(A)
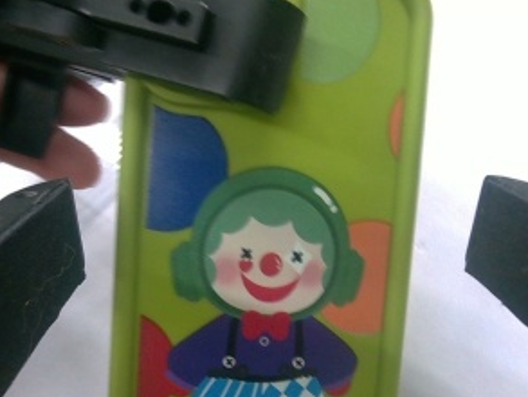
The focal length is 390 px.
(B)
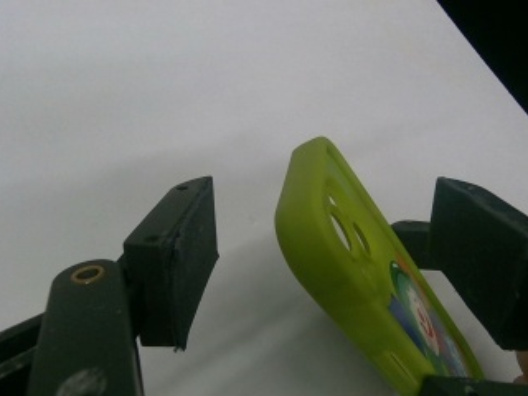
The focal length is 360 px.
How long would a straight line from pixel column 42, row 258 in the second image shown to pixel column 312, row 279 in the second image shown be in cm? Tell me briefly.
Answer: About 12.7 centimeters.
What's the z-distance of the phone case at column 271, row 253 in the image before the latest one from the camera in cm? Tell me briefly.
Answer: Depth: 8.3 centimeters.
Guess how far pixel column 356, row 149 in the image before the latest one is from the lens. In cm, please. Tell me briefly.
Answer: Approximately 8.4 centimeters.
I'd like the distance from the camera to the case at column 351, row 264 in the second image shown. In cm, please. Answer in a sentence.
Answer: Its depth is about 8.9 centimeters.
